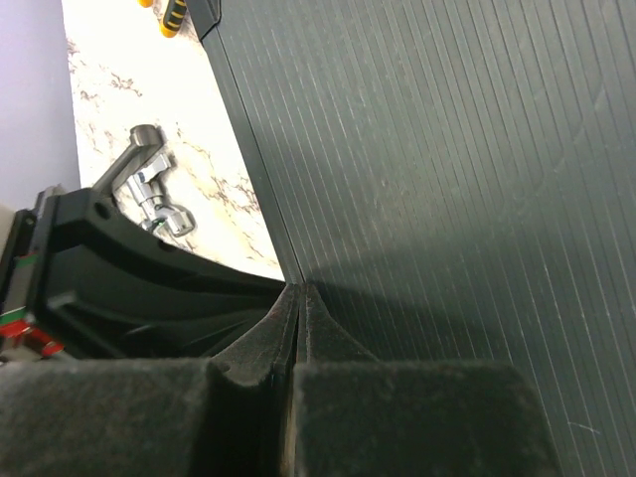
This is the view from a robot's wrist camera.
Input: Tell me the distance from the viewpoint to the ribbed lid at (447, 148). Answer in millimeters. Roughly is fine. Return JSON.
Output: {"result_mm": 115}
Input: Tell me the distance from the viewpoint to the surface at (177, 354). Answer in millimeters. Roughly is fine. Return JSON.
Output: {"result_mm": 170}
Input: Tell me the distance from the viewpoint to the surface at (280, 311). Answer in millimeters. Roughly is fine. Return JSON.
Output: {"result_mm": 110}
Input: Tell me the distance from the viewpoint to the surface at (618, 153). Answer in millimeters. Roughly is fine. Return JSON.
Output: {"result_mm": 93}
Input: Tell me the distance from the viewpoint to the surface at (592, 410). Answer in millimeters. Roughly is fine. Return JSON.
Output: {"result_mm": 111}
Input: Tell me the distance from the viewpoint to the surface at (614, 270). Answer in millimeters. Roughly is fine. Return JSON.
Output: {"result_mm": 100}
Input: What distance is the surface at (100, 300) from the camera at in millimeters? Roughly is fine. Return JSON.
Output: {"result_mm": 133}
